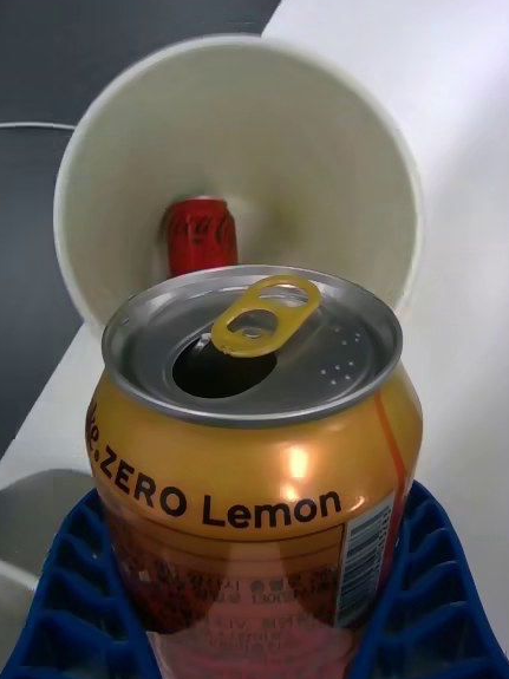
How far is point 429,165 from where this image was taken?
0.508 m

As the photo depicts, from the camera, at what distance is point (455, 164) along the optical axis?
0.511 m

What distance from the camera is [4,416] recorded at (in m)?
1.245

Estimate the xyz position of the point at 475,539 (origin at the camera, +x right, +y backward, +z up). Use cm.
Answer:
(25.2, -52.9, -22.8)

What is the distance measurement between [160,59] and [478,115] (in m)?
0.409

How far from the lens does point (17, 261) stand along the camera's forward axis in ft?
4.019

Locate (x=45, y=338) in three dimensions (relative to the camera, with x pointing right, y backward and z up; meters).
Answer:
(-0.559, -1.243, 0.004)

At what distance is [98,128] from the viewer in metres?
0.255

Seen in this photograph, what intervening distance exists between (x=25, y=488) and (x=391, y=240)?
0.393 meters

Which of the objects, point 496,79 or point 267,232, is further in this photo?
point 496,79

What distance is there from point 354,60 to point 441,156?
14.1cm

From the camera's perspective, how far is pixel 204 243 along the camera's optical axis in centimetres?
41.1

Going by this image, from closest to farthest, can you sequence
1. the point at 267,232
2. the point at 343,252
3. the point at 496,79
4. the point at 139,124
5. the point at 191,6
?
the point at 139,124, the point at 343,252, the point at 267,232, the point at 496,79, the point at 191,6

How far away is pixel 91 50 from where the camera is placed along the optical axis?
1195 mm

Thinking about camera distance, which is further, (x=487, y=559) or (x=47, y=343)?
(x=47, y=343)

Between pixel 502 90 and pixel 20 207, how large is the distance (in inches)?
45.01

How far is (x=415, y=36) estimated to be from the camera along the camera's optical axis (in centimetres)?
49.6

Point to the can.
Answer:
[256, 444]
